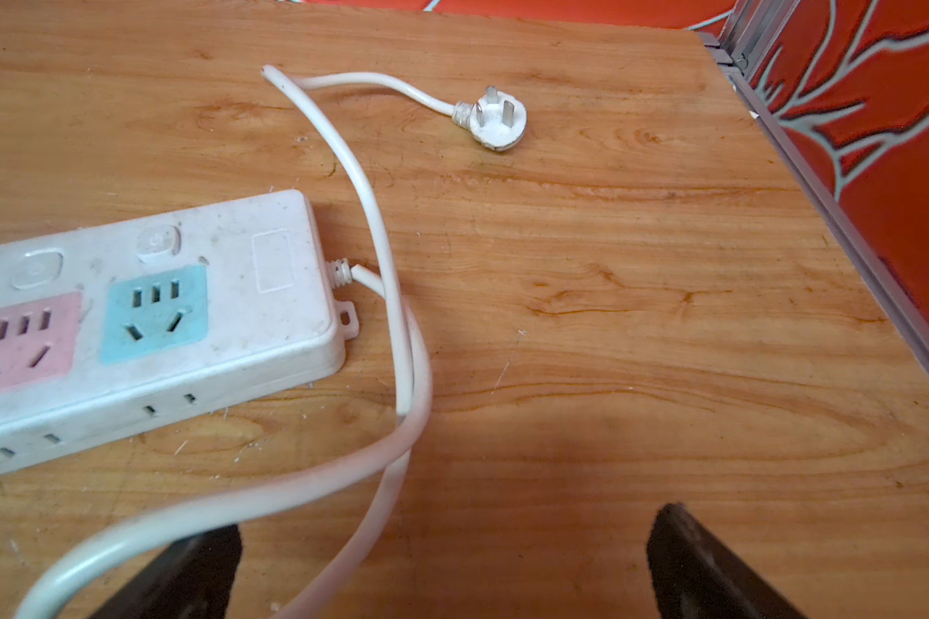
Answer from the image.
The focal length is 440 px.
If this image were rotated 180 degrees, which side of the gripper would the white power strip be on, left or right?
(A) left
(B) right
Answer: (B)
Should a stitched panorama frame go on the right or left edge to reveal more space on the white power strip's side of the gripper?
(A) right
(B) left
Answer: (B)
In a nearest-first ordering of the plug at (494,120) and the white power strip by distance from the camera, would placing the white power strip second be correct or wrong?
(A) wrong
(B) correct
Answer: (A)
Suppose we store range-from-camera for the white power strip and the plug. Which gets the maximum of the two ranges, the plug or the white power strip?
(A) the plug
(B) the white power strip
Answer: (A)
